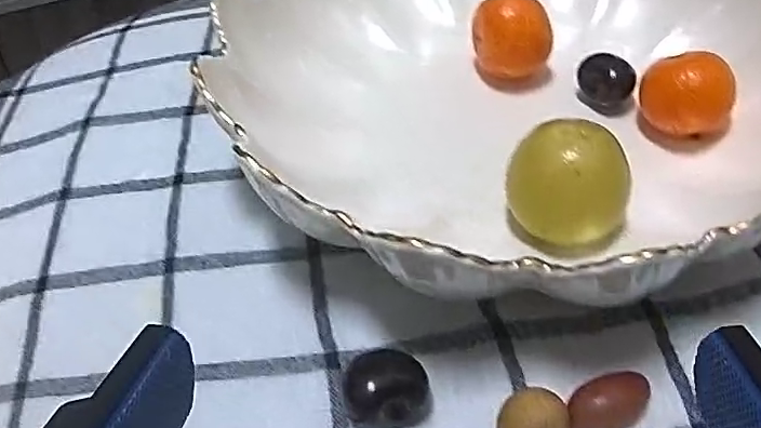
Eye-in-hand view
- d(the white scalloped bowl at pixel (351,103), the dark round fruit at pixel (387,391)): 6 in.
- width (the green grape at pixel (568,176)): 2 in.
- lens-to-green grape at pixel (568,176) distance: 9 in.
